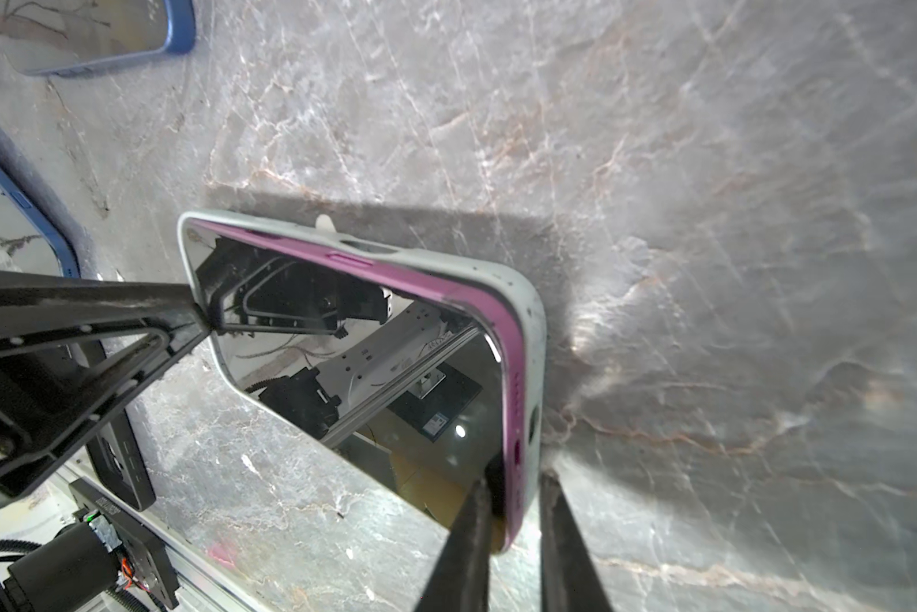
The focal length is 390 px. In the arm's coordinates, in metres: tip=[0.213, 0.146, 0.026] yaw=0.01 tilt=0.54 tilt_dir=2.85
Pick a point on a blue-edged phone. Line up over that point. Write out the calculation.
Blue-edged phone: pixel (88, 9)
Going straight down, the gripper lands at: (509, 502)
Error right in the image: about -0.179 m
Error up in the image: about 0.121 m
Image right, in the arm's axes = (cos(yaw), sin(yaw)) = (cos(0.01), sin(0.01)) = (1.000, 0.010)
Image up, in the arm's axes = (-sin(yaw), cos(yaw)) = (-0.010, 1.000)
Move = error right * image right + error up * image up = -0.179 * (1.000, 0.010) + 0.121 * (-0.010, 1.000) = (-0.180, 0.119) m
New position = tip + move = (0.213, 0.146) + (-0.180, 0.119) = (0.033, 0.265) m
Distance to move = sqrt((-0.180)^2 + 0.119^2) = 0.216 m
Lined up before moving (within 0.02 m)? 0.216 >= 0.02, so no
